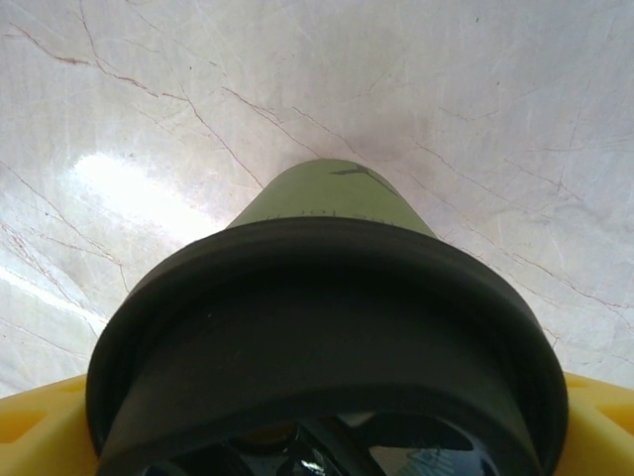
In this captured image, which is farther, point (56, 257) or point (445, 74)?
point (56, 257)

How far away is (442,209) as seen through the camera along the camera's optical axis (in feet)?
0.545

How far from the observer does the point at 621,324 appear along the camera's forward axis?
187 millimetres

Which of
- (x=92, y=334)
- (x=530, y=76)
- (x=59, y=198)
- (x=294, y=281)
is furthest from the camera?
(x=92, y=334)

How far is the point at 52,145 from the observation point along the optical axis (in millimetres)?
162

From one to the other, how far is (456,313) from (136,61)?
0.479ft

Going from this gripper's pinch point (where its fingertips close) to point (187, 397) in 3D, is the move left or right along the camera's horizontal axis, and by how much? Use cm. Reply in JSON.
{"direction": "left", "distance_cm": 1.9}

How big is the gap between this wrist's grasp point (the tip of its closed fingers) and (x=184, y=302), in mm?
43

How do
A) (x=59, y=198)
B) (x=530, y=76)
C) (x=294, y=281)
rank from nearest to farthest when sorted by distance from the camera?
(x=294, y=281)
(x=530, y=76)
(x=59, y=198)

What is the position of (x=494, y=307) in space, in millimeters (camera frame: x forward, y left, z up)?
(62, -29, -11)

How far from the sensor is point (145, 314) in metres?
0.066

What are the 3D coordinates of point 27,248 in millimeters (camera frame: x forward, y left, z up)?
(184, 136, -4)

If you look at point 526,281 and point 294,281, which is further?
point 526,281

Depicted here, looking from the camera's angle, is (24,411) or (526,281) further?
(526,281)

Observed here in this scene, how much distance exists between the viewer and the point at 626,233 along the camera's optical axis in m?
0.166

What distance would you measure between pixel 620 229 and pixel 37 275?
0.271 m

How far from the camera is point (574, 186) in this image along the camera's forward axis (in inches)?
6.25

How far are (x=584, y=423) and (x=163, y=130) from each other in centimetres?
15.9

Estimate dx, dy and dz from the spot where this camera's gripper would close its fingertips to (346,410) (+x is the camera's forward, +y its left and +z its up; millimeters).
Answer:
(-42, -3, 13)

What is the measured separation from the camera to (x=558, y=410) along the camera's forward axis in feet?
0.226

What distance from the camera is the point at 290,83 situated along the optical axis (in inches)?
5.80

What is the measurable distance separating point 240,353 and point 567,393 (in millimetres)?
57

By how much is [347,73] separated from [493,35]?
5.3 centimetres

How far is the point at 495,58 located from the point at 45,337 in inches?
9.90

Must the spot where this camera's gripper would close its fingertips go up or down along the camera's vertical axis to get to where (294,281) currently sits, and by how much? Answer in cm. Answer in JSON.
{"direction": "up", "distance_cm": 2.8}

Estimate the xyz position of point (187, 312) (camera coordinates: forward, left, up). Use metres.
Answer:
(0.067, 0.021, -0.013)

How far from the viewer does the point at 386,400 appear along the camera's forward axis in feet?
0.168
